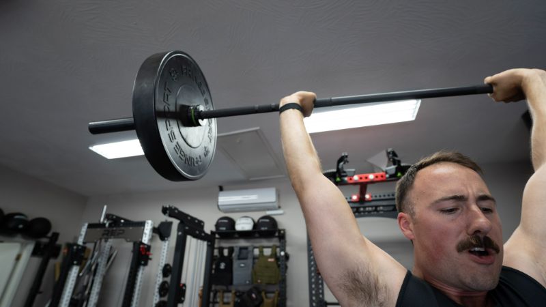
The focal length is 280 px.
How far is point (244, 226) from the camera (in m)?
3.500
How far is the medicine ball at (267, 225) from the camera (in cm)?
343.0
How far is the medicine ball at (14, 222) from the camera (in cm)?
337.5
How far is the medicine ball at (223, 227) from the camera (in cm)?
353.1
